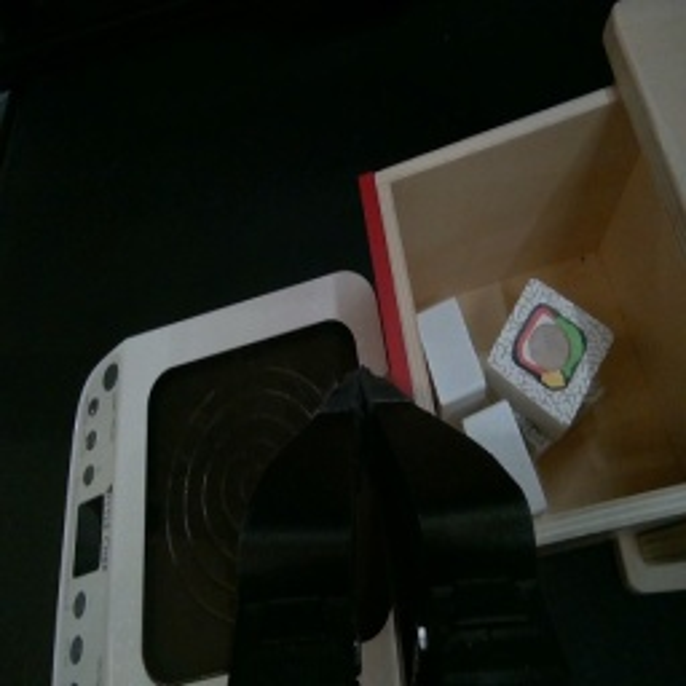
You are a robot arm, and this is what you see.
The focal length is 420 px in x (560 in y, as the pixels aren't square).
Relative to the camera, is the surface at (293, 644) nearer than the drawer at (580, 456)? (yes/no)
Answer: Yes.
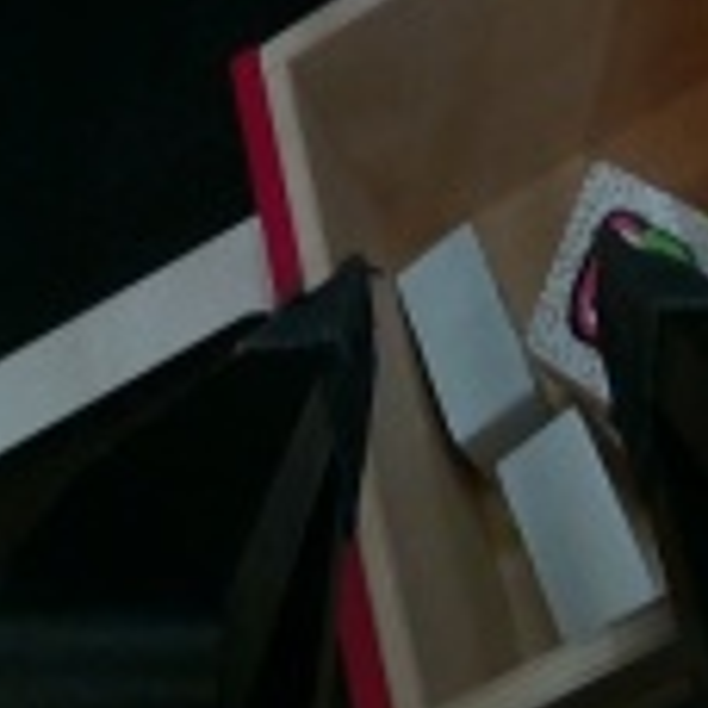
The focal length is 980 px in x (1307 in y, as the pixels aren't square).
Relative to the camera, is the surface at (450, 375) nearer than the surface at (46, 133)? (yes/no)
Answer: Yes.
